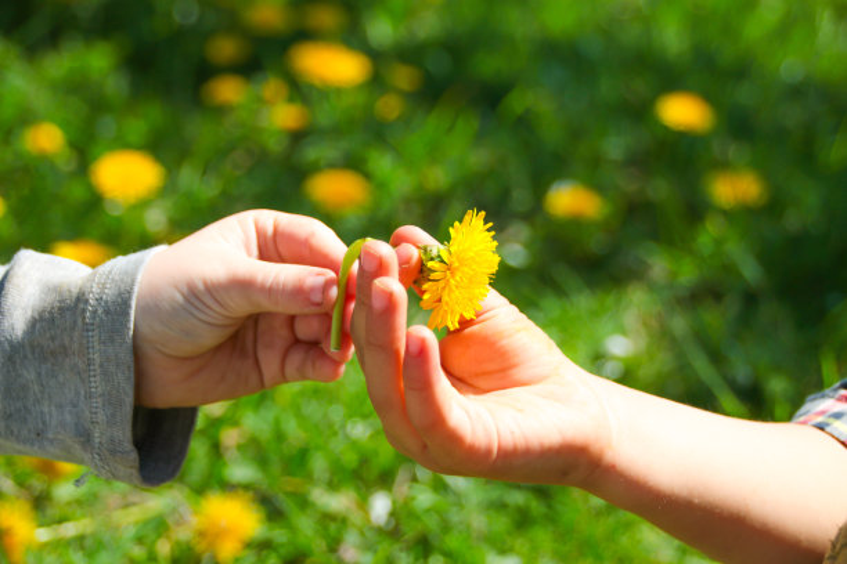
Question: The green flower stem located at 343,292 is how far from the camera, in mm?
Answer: 460 millimetres

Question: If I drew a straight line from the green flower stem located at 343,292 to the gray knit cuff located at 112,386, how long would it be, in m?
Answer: 0.099 metres

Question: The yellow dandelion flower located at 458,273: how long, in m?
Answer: 0.042 metres

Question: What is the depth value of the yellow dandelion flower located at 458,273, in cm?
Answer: 44.0 centimetres

